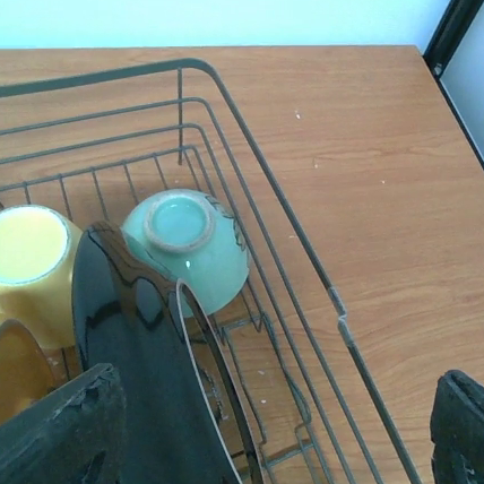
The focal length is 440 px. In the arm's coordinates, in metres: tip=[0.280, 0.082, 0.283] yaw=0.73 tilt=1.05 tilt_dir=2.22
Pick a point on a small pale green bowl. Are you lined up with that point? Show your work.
Small pale green bowl: at (190, 239)
Where the gripper would land if lowered vertically: (230, 474)
Error right in the image ≈ -0.042 m
Error up in the image ≈ 0.154 m
Image right, in the arm's axes = (cos(yaw), sin(yaw)) = (cos(0.73), sin(0.73)) = (0.745, 0.667)
Image up, in the arm's axes = (-sin(yaw), cos(yaw)) = (-0.667, 0.745)
Move = error right × image right + error up × image up = -0.042 × (0.745, 0.667) + 0.154 × (-0.667, 0.745) = (-0.134, 0.087) m
Goal = tip + move = (0.280, 0.082) + (-0.134, 0.087) = (0.146, 0.169) m
Distance to move = √((-0.134)² + 0.087²) = 0.160 m
Lined up (within 0.02 m)? 0.160 ≥ 0.02, so no
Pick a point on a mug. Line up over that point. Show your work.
Mug: at (24, 247)
Where the gripper would land if lowered vertically: (230, 474)
Error right in the image ≈ -0.139 m
Error up in the image ≈ 0.113 m
Image right, in the arm's axes = (cos(yaw), sin(yaw)) = (cos(0.73), sin(0.73)) = (0.745, 0.667)
Image up, in the arm's axes = (-sin(yaw), cos(yaw)) = (-0.667, 0.745)
Move = error right × image right + error up × image up = -0.139 × (0.745, 0.667) + 0.113 × (-0.667, 0.745) = (-0.179, -0.009) m
Goal = tip + move = (0.280, 0.082) + (-0.179, -0.009) = (0.101, 0.073) m
Distance to move = √((-0.179)² + (-0.009)²) = 0.179 m
Lined up before moving (within 0.02 m)? 0.179 ≥ 0.02, so no
